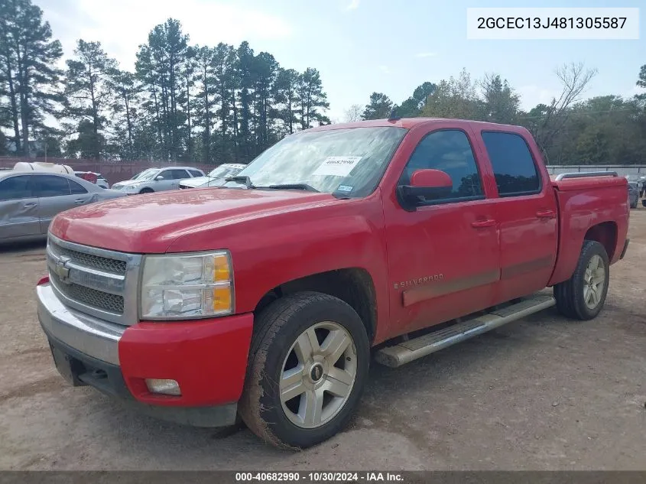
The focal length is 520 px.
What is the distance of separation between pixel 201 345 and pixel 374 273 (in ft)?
3.87

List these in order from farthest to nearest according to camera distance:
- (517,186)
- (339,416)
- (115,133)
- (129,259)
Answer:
(115,133)
(517,186)
(339,416)
(129,259)

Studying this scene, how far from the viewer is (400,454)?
113 inches

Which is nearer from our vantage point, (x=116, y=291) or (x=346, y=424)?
(x=116, y=291)

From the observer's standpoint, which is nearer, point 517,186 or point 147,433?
point 147,433

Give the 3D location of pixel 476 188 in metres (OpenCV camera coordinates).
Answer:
(1.18, -0.41, 4.00)

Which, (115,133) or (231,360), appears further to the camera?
(115,133)

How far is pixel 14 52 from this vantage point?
43.5 m

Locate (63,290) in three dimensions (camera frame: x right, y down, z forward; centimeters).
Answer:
(-152, 28, 305)

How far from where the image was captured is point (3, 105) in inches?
1737

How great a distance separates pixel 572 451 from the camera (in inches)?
115

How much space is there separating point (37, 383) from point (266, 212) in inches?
92.1

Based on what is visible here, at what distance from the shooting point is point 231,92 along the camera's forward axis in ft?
177

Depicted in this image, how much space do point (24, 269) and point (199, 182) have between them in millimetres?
10946

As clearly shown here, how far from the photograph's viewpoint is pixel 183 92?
53438mm

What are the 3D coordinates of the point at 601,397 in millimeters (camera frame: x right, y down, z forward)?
(1927, 1080, 3602)

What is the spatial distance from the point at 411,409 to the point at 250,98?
54750 millimetres

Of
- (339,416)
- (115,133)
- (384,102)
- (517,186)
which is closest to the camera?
(339,416)

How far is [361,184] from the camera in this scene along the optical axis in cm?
335

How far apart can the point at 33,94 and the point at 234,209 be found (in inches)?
1985

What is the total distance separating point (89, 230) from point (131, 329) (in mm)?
690

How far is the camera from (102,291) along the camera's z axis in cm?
268

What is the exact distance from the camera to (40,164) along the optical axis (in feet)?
46.4
